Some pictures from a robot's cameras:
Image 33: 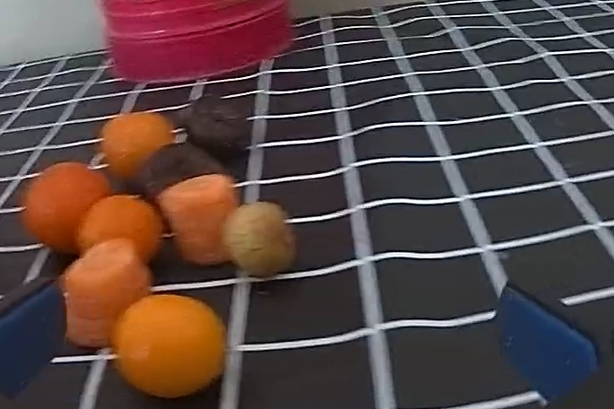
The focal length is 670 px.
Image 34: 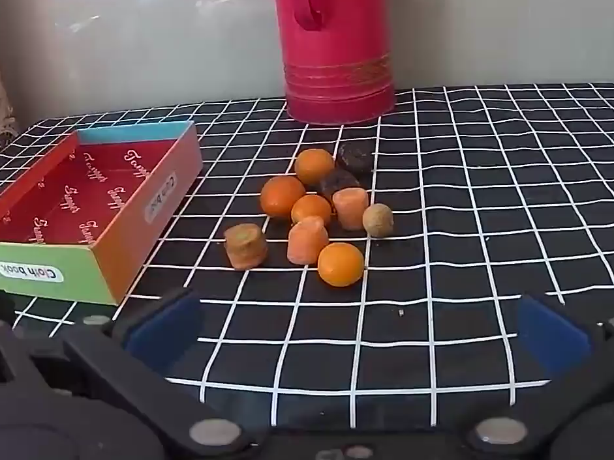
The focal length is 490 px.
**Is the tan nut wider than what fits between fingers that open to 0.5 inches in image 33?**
Yes

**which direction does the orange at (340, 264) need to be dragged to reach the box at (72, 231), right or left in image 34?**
left

